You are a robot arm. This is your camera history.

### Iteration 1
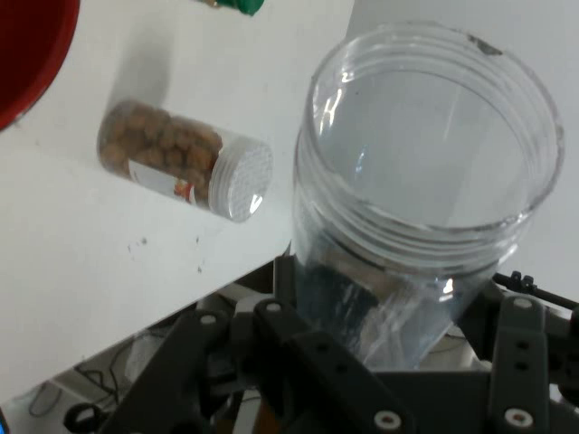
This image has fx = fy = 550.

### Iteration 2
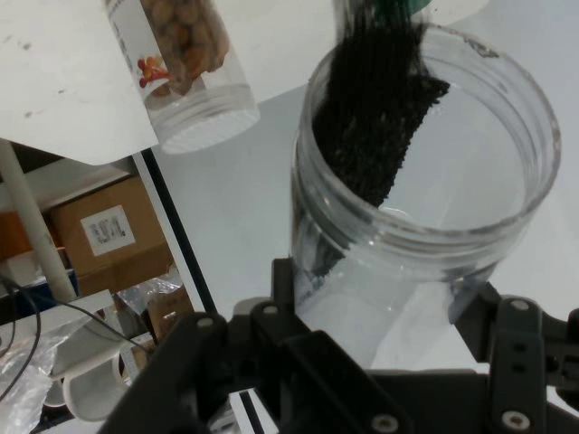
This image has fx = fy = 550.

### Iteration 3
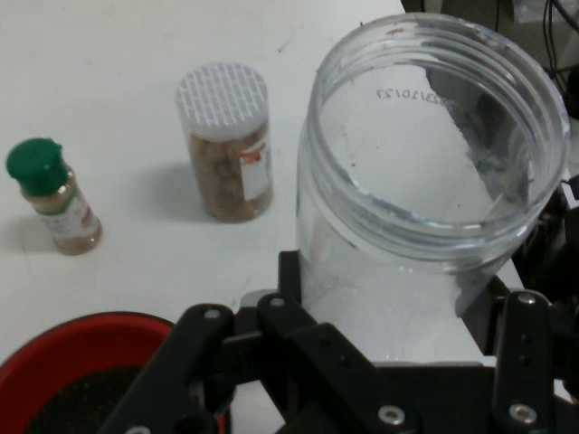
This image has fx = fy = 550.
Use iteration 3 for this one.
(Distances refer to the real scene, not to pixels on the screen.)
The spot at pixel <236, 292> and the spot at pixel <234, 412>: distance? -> approx 9.1 cm
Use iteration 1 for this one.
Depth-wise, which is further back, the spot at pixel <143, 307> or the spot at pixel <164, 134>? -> The farther one is the spot at pixel <143, 307>.
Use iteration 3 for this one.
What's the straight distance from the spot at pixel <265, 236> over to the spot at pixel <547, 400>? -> Close to 36.1 cm.
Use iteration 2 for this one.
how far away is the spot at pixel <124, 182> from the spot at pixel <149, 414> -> My estimate is 129.6 cm.
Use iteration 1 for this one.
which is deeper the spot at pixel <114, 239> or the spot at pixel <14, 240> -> Looks like the spot at pixel <114, 239>.
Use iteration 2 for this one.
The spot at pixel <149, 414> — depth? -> Estimated at 10.2 cm.
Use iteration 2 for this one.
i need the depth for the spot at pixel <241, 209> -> The spot at pixel <241, 209> sits about 109.5 cm away.
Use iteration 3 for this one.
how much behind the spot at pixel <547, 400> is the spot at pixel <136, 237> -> 35.7 cm behind.
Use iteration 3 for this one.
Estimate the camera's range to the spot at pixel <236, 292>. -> It's 42.6 cm away.
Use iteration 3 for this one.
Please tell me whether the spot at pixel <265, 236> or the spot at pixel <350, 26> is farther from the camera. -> I'd go with the spot at pixel <350, 26>.
